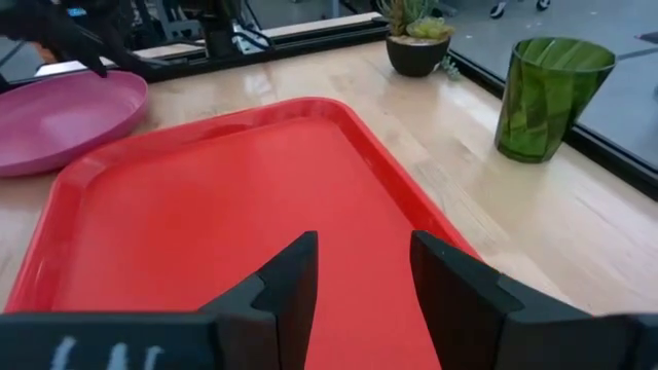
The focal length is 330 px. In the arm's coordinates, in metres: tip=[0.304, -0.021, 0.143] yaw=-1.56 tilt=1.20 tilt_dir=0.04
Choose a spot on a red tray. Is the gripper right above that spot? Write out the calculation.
Red tray: pixel (177, 207)
Spot straight below the gripper: below the image
Offset right in the image ≈ -0.185 m
Offset up in the image ≈ 0.177 m
Image right, in the arm's axes = (cos(yaw), sin(yaw)) = (cos(-1.56), sin(-1.56)) = (0.011, -1.000)
Image up, in the arm's axes = (-sin(yaw), cos(yaw)) = (1.000, 0.011)
Move = offset right · image right + offset up · image up = -0.185 · (0.011, -1.000) + 0.177 · (1.000, 0.011) = (0.175, 0.187) m
New position = tip + move = (0.304, -0.021) + (0.175, 0.187) = (0.479, 0.166) m
Distance to move = √(0.175² + 0.187²) = 0.256 m
Lined up (within 0.02 m)? 0.256 ≥ 0.02, so no
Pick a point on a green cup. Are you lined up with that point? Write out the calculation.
Green cup: pixel (542, 119)
Spot straight below the gripper: below the image
Offset right in the image ≈ 0.198 m
Offset up in the image ≈ 0.231 m
Image right, in the arm's axes = (cos(yaw), sin(yaw)) = (cos(-1.56), sin(-1.56)) = (0.011, -1.000)
Image up, in the arm's axes = (-sin(yaw), cos(yaw)) = (1.000, 0.011)
Move = offset right · image right + offset up · image up = 0.198 · (0.011, -1.000) + 0.231 · (1.000, 0.011) = (0.233, -0.195) m
New position = tip + move = (0.304, -0.021) + (0.233, -0.195) = (0.537, -0.216) m
Distance to move = √(0.233² + (-0.195)²) = 0.304 m
Lined up (within 0.02 m)? 0.304 ≥ 0.02, so no
